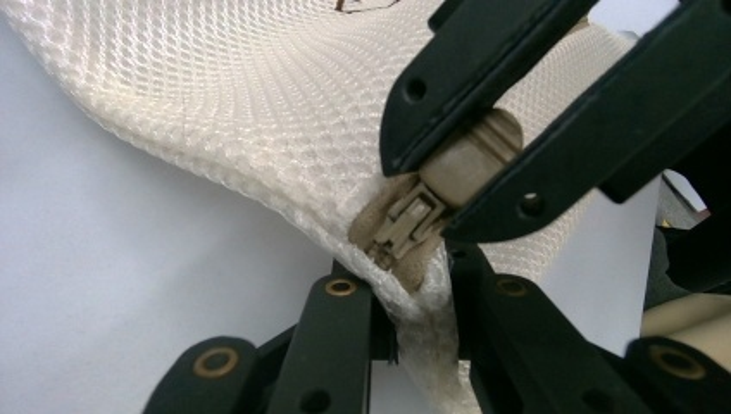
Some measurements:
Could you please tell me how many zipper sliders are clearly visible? There is one zipper slider clearly visible.
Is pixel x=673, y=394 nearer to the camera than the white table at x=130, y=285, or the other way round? pixel x=673, y=394
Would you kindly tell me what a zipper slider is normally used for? Opening and closing a zipper
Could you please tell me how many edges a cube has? Twelve edges
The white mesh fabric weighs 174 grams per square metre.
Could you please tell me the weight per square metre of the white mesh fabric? 174 grams per square metre
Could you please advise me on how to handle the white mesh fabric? Please hold it gently and avoid snagging its open weave on anything sharp.
